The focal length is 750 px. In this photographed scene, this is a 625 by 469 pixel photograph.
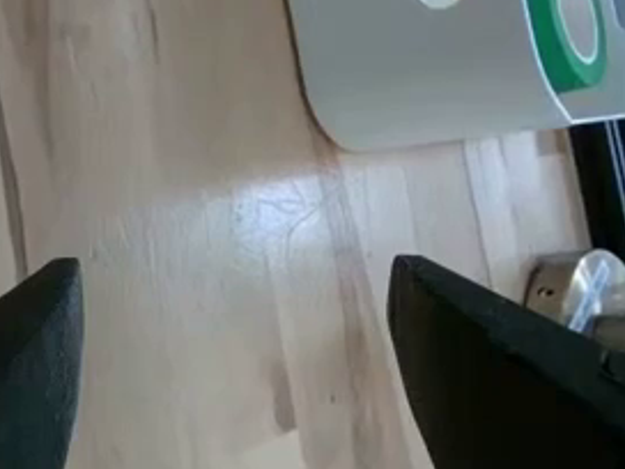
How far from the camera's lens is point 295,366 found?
244mm

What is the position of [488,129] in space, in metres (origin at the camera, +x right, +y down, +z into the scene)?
(0.053, -0.033, 0.244)

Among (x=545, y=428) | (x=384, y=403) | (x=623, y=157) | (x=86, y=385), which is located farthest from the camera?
(x=623, y=157)

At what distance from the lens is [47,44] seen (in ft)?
0.591

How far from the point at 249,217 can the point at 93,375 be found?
2.91 inches

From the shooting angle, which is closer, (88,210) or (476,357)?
(476,357)

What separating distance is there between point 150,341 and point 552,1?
213 millimetres

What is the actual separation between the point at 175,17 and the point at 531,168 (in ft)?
0.804

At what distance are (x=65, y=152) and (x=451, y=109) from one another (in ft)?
0.386

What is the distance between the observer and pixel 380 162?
11.62 inches

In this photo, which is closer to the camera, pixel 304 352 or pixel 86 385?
pixel 86 385

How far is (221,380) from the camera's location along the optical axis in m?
0.217

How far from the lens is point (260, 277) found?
0.235 m

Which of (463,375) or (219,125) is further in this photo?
(219,125)

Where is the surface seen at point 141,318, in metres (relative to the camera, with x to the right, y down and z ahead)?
(-0.046, 0.022, 0.196)

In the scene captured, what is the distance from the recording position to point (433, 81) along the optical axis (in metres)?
0.228

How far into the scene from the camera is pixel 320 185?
0.868 ft

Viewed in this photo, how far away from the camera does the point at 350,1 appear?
0.788 feet

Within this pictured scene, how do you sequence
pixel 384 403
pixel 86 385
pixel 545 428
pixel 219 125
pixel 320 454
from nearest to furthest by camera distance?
pixel 545 428
pixel 86 385
pixel 219 125
pixel 320 454
pixel 384 403

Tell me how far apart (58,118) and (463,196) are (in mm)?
209

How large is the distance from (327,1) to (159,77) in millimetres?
68

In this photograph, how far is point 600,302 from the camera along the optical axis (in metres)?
0.393

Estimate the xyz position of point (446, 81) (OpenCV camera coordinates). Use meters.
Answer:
(0.038, -0.045, 0.226)
